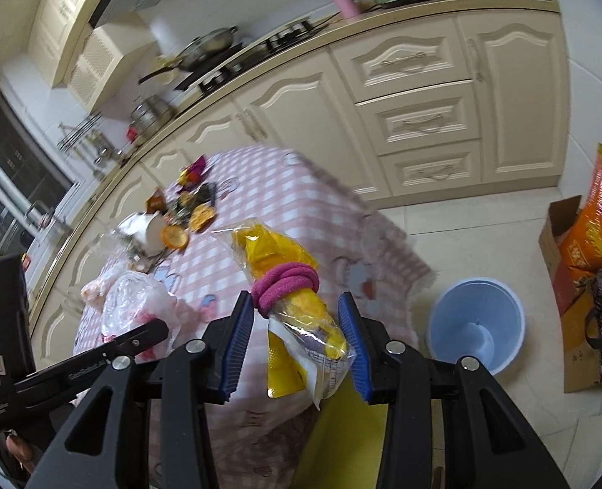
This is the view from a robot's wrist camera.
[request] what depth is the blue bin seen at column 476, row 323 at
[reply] 61.7 cm.
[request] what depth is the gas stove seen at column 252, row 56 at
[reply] 86.7 cm.
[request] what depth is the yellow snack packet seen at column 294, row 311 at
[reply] 11.1 cm.
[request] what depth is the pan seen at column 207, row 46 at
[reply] 85.4 cm.
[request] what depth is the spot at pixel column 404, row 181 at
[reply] 95.2 cm.
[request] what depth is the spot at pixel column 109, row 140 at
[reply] 147.2 cm.
